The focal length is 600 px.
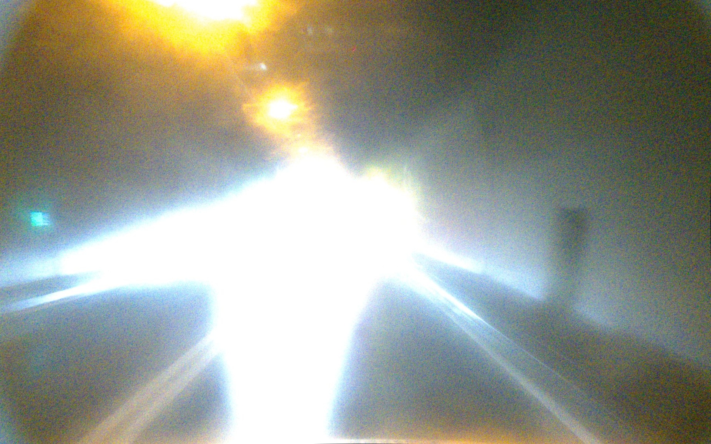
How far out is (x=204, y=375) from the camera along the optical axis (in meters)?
6.11

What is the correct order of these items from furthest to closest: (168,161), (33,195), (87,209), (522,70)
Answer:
(168,161) → (87,209) → (33,195) → (522,70)

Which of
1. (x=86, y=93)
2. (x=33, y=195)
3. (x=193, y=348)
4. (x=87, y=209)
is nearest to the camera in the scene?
(x=193, y=348)

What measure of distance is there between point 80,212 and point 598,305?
13032 mm

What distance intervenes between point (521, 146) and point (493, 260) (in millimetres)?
3018

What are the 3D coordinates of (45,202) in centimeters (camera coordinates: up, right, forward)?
(34, -717, 1357)

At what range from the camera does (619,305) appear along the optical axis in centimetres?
757

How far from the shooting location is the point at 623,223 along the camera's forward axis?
25.1 feet

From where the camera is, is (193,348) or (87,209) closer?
(193,348)

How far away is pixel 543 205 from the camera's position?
1048cm

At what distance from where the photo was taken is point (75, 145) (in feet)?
49.1

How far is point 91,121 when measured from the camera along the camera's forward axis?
15555 millimetres

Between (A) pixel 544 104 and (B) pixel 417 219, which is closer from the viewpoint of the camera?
(A) pixel 544 104

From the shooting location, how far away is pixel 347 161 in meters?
74.1

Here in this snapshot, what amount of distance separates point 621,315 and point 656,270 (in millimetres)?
846

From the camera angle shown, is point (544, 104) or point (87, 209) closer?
point (544, 104)

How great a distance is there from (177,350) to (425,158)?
6827 centimetres

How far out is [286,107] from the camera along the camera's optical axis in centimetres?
1910

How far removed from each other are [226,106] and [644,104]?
47.8ft

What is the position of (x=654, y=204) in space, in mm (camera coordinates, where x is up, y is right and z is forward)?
(158, 3375, 6895)

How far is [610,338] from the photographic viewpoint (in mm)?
7081

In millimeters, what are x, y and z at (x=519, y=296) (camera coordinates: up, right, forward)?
(-1344, 2839, 10726)

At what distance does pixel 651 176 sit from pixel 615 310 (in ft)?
5.48
